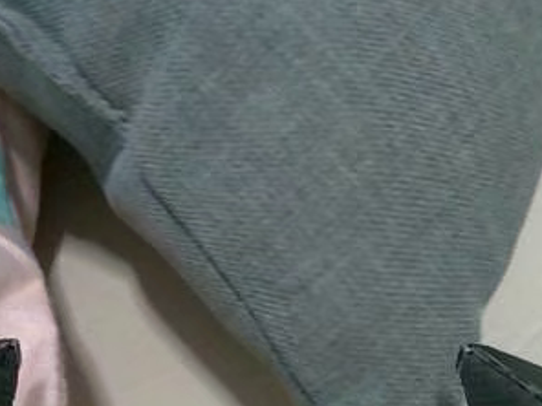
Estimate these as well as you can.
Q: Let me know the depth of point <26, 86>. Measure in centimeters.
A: That's 16.3 centimeters.
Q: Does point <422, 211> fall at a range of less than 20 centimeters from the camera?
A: yes
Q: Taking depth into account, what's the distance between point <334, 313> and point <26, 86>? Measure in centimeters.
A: ~8.7 centimeters
